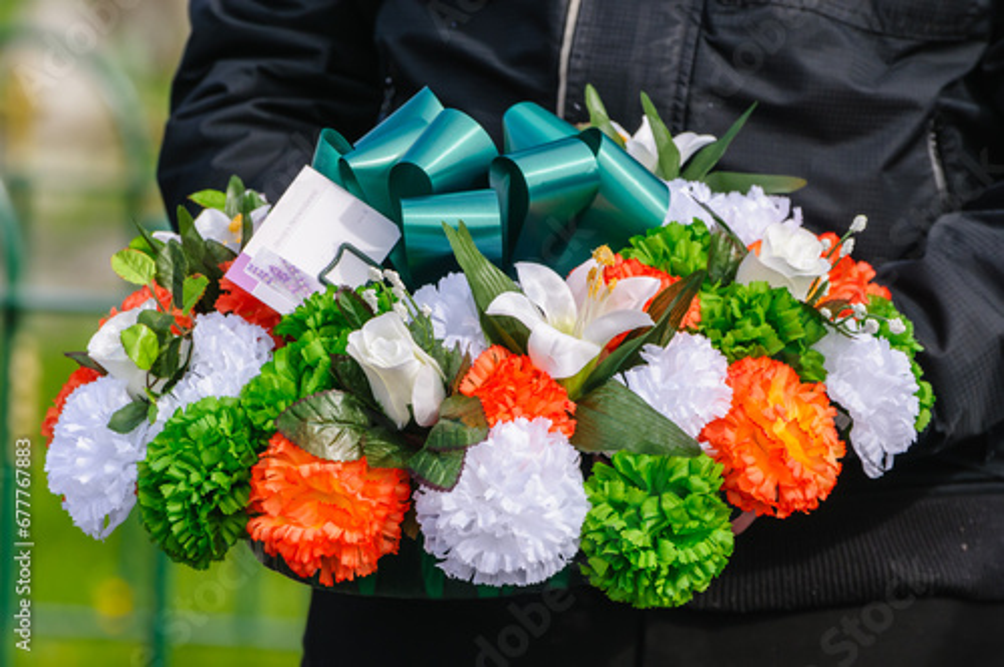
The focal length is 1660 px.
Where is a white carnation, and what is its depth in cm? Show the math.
Location: (509, 509)
Edges: (446, 573), (569, 445)
Apparent size = sqrt((569 - 446)^2 + (573 - 445)^2) = 178 px
Real size ≈ 8.3 cm
Depth = focal length * real size / apparent size = 1660 * 8.3 / 178 = 77.4 cm
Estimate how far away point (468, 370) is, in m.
0.815
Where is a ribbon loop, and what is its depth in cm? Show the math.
Location: (519, 197)
Edges: (314, 165), (667, 205)
Apparent size = sqrt((667 - 314)^2 + (205 - 165)^2) = 355 px
Real size ≈ 19.1 cm
Depth = focal length * real size / apparent size = 1660 * 19.1 / 355 = 89.3 cm
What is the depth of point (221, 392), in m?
0.846
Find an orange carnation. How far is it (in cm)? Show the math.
Location: (326, 511)
Edges: (252, 491), (400, 533)
Apparent size = sqrt((400 - 252)^2 + (533 - 491)^2) = 154 px
Real size ≈ 7.3 cm
Depth = focal length * real size / apparent size = 1660 * 7.3 / 154 = 78.7 cm
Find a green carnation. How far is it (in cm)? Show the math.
Location: (197, 481)
Edges: (183, 561), (215, 398)
Apparent size = sqrt((215 - 183)^2 + (561 - 398)^2) = 166 px
Real size ≈ 8.1 cm
Depth = focal length * real size / apparent size = 1660 * 8.1 / 166 = 81.0 cm
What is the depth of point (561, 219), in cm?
89.6
